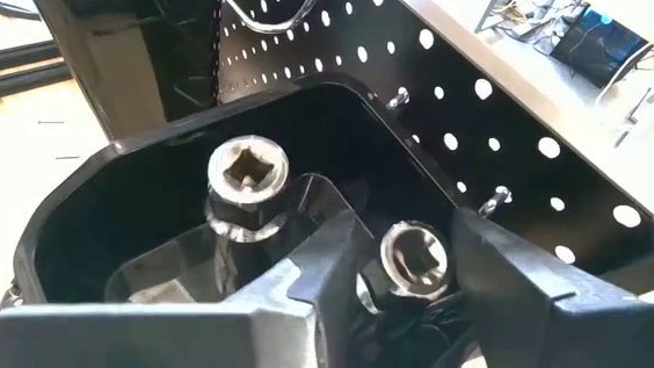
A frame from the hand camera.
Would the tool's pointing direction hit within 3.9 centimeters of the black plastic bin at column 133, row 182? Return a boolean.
False

